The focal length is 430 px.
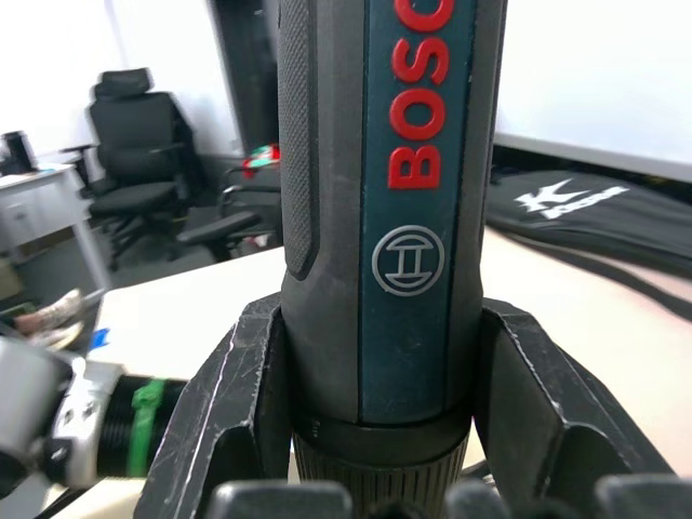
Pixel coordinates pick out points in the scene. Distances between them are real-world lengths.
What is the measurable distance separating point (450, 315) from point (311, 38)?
0.048 meters

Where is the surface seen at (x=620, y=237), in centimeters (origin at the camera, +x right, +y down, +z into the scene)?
(31.7, -1.8, 48.5)

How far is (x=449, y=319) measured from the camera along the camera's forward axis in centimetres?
7.1

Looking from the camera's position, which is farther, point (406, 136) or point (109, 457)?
point (109, 457)

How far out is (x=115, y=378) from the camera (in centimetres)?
23.2

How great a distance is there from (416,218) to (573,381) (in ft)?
0.108

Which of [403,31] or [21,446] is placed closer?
[403,31]

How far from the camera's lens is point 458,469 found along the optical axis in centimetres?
8.6

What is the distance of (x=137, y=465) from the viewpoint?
222mm

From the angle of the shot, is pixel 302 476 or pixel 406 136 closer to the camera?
pixel 406 136

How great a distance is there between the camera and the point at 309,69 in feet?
0.202

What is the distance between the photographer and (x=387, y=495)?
0.079 m

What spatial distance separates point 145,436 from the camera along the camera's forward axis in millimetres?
220

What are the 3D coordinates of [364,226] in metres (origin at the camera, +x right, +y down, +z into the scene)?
(0.003, -0.004, 0.064)

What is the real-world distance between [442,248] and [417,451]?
0.038 metres

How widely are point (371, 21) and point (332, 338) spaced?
0.157 feet

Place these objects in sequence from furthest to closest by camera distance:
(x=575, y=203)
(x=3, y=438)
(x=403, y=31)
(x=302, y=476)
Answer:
(x=575, y=203), (x=3, y=438), (x=302, y=476), (x=403, y=31)

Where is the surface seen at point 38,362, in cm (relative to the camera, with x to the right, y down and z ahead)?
(-16.4, 5.8, 22.3)

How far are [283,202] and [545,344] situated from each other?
4.8 cm

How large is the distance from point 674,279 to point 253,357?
514 millimetres

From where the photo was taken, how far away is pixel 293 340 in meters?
0.075

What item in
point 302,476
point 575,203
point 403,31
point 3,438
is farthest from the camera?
point 575,203

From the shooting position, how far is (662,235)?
0.472 metres
